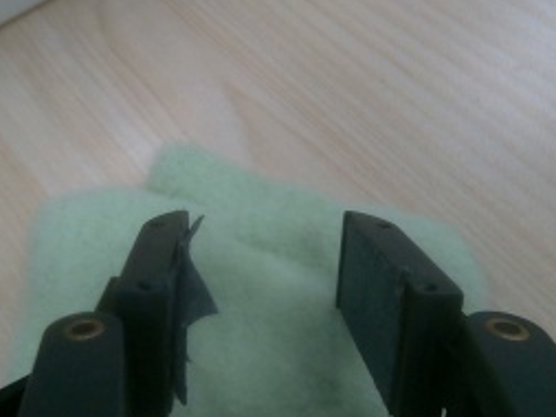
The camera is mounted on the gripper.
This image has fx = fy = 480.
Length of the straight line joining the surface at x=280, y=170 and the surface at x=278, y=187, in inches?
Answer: About 0.3in apart.
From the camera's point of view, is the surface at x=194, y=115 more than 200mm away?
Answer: no
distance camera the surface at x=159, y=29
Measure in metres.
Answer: 0.173m from the camera.
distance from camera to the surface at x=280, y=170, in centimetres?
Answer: The surface at x=280, y=170 sits about 15.3cm away.
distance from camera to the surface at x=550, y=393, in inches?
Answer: Approximately 2.3in.
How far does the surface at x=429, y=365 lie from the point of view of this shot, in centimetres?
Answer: 7.6cm or so.
